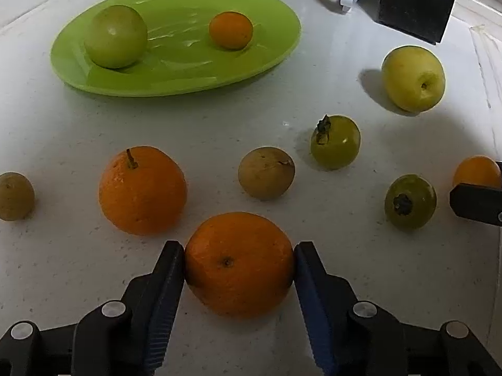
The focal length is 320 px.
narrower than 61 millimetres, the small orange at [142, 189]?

Yes.

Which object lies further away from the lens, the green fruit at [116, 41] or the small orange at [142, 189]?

The green fruit.

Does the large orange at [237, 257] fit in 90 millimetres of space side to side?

Yes.

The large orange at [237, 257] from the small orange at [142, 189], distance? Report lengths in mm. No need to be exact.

About 50 millimetres.

